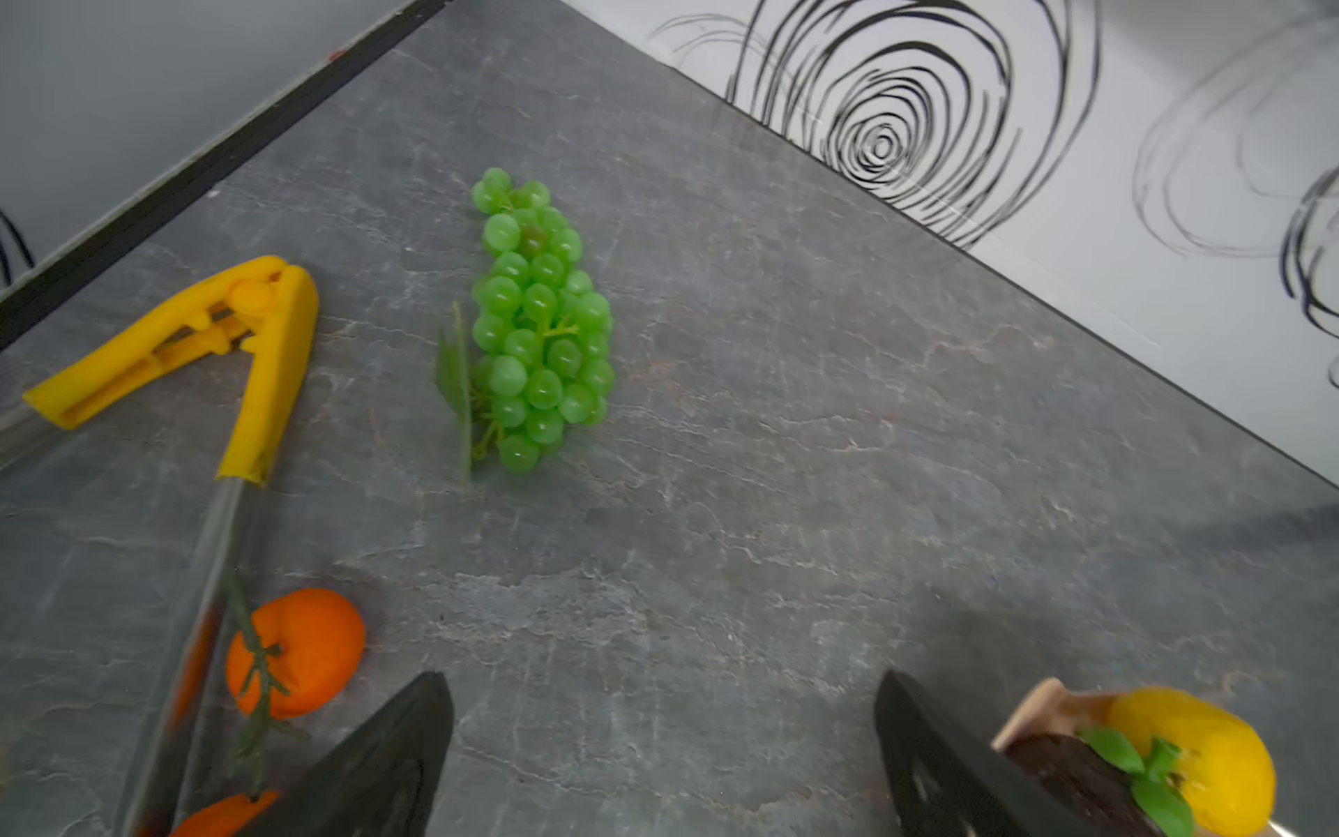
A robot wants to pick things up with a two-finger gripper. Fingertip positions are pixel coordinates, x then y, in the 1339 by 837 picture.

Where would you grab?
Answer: [[430, 408], [497, 395]]

